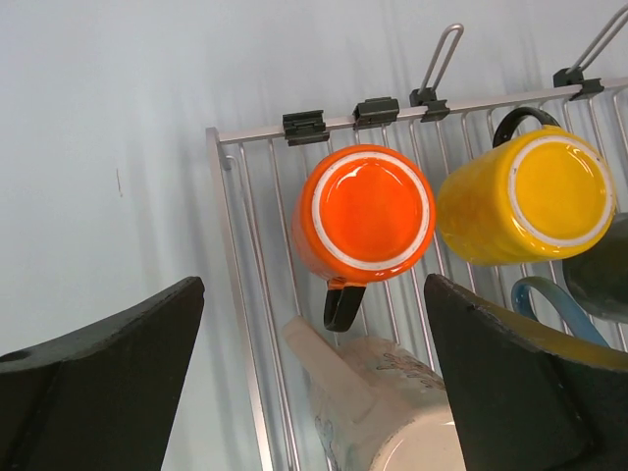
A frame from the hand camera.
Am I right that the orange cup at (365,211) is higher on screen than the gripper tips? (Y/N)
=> Y
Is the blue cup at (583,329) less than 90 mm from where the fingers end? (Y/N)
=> N
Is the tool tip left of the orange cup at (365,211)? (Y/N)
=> Y
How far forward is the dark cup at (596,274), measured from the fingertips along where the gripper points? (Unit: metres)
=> 0.081 m
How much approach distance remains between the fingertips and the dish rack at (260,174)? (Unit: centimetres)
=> 18.4 cm
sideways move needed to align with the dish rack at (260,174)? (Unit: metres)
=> 0.049 m to the left
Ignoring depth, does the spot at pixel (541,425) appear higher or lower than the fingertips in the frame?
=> lower
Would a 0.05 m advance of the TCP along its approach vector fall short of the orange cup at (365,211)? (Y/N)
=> Y
